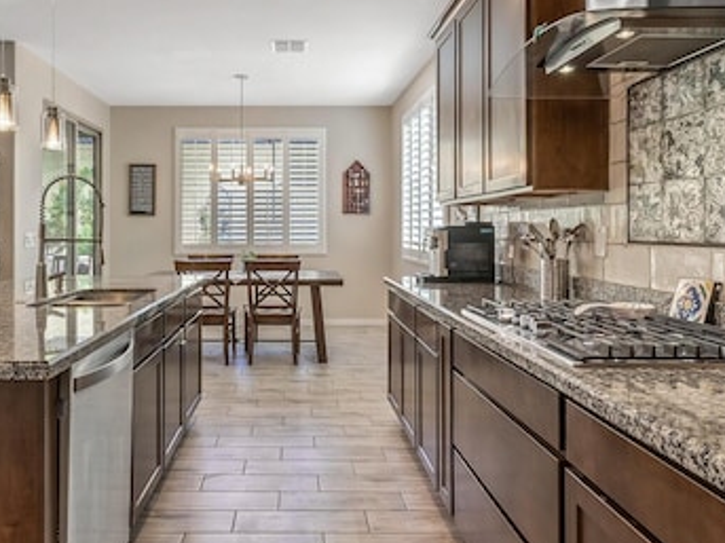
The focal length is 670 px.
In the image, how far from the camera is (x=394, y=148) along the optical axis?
26.4ft

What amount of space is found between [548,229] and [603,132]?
0.58 metres

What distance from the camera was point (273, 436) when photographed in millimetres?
3813

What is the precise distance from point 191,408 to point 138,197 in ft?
16.2

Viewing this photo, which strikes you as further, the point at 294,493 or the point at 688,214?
the point at 294,493

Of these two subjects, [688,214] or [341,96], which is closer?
[688,214]

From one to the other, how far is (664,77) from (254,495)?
7.56 ft

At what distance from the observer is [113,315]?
2218 millimetres

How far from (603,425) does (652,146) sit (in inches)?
54.1

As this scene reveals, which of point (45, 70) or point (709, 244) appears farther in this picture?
point (45, 70)

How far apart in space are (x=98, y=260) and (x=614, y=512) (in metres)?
6.87

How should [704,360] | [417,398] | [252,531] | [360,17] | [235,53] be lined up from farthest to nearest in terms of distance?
[235,53] > [360,17] > [417,398] > [252,531] > [704,360]

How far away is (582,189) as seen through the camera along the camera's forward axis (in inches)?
105

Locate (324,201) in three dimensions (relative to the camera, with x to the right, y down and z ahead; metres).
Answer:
(-0.49, -0.87, 8.16)

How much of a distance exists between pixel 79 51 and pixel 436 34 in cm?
325

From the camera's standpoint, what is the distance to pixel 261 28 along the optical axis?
4.87m

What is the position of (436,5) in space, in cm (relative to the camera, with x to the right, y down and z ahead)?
(48, -178, 443)

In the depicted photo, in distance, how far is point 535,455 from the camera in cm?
165

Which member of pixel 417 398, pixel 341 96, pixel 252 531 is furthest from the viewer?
pixel 341 96

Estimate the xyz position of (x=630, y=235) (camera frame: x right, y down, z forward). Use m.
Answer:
(0.96, -0.14, 2.53)

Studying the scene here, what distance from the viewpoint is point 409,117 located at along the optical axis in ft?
23.1

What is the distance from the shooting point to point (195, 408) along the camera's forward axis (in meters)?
3.97

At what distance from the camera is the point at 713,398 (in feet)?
4.13
